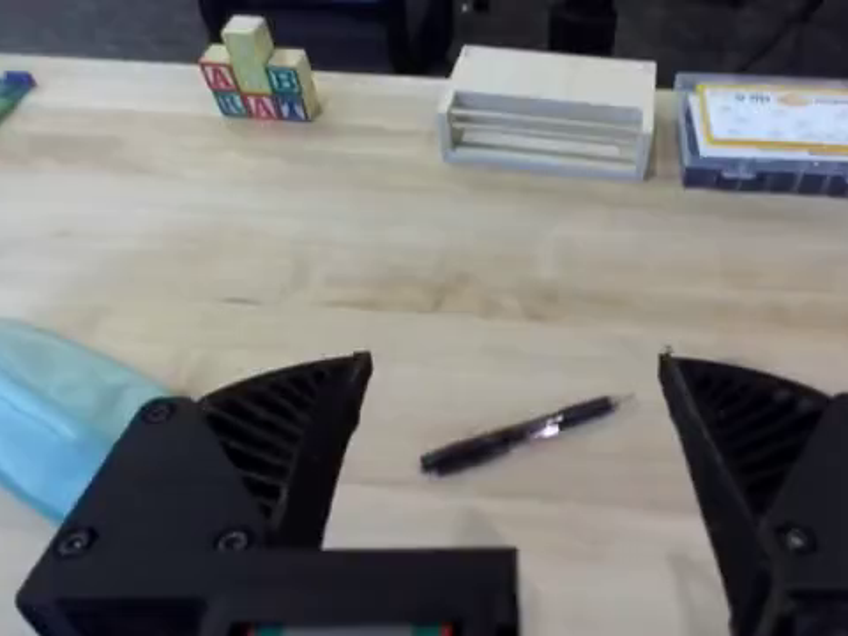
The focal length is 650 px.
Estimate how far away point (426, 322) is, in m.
0.474
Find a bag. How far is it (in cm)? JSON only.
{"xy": [34, 407], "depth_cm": 32.7}
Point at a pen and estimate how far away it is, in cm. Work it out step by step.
Pixel: (520, 433)
Endpoints: (420, 469), (620, 402)
Size in the image = √((620 − 420)² + (469 − 402)²) = 211 px
Physical size ≈ 13.5 cm
Depth = focal length × physical size ÷ size in the image = 650 × 13.5 ÷ 211 = 41.6 cm
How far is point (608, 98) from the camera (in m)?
0.563
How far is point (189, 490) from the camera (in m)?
0.119
